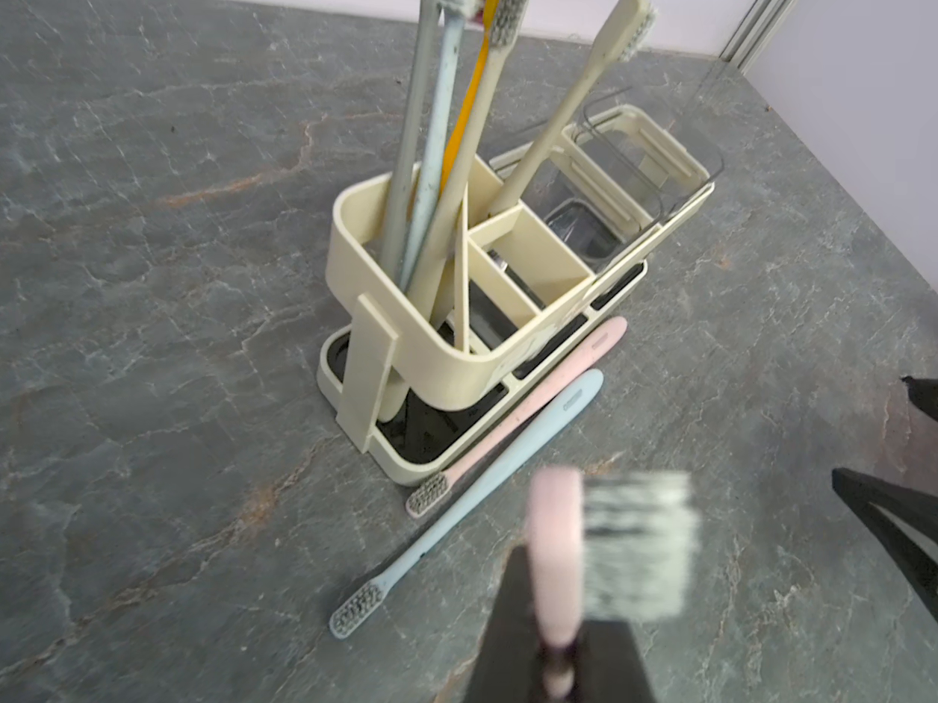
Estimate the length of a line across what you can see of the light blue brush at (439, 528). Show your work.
Real size ≈ 18.1 cm
Edges: (332, 633), (601, 372)
Size in pixels = √((601 - 332)² + (633 - 372)²) = 375 px
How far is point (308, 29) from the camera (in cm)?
40.2
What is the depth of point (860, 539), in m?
0.33
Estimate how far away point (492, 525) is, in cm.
24.6
